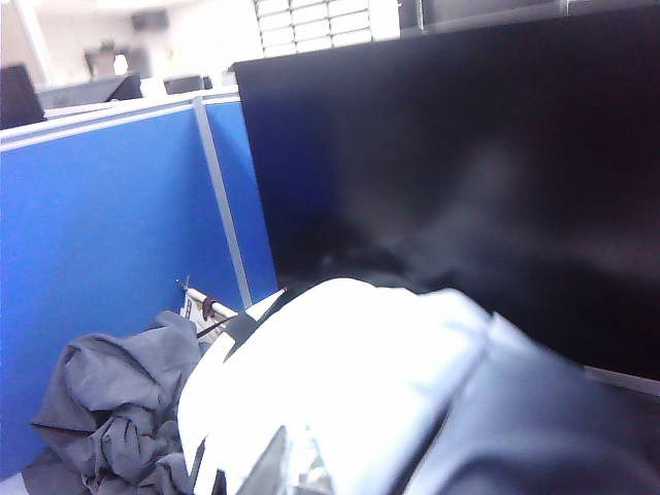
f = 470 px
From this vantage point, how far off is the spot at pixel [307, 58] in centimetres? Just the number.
52.2

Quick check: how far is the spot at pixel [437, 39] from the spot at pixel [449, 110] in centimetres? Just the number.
6.3

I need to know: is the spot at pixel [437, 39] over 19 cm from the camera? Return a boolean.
true

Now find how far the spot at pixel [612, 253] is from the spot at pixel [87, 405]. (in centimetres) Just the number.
56.8

